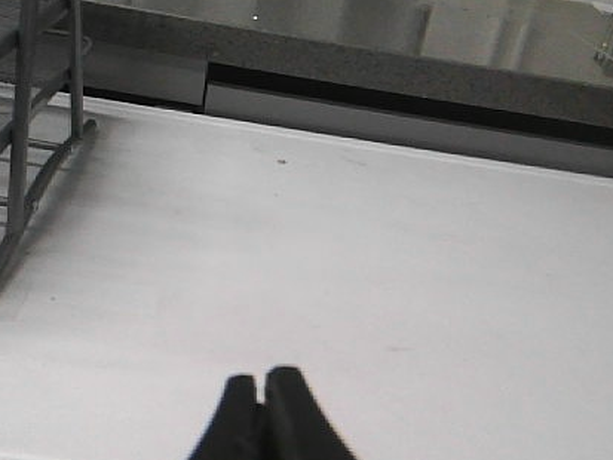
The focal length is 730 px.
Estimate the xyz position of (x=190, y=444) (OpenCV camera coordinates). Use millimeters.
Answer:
(-56, 104, 352)

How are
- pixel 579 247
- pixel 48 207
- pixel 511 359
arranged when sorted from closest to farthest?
pixel 511 359
pixel 48 207
pixel 579 247

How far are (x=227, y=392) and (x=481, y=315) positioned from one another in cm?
42.5

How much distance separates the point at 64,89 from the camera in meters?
0.646

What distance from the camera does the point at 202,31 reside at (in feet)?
2.271

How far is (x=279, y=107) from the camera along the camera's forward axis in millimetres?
742

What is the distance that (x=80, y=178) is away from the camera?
56.7 cm

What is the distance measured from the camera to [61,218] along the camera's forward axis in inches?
20.08

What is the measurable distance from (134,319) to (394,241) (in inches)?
9.15

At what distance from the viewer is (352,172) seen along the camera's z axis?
67.8 centimetres

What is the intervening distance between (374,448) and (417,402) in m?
0.049

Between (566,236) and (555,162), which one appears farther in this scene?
(555,162)

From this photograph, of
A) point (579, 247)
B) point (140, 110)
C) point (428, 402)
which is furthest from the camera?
point (140, 110)

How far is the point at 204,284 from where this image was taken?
1.550ft

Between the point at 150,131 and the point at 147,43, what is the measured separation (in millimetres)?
91

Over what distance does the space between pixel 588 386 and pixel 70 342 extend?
30.8cm

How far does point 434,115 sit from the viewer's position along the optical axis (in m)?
0.766

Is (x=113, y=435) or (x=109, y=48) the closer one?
(x=113, y=435)

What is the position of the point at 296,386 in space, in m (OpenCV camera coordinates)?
(-0.002, 0.023, 0.107)

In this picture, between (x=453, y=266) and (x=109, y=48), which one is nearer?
(x=453, y=266)

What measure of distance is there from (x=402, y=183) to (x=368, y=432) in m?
0.335

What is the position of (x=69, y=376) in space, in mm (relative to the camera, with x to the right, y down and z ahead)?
(-124, 76, 374)

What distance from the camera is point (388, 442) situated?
1.246 ft
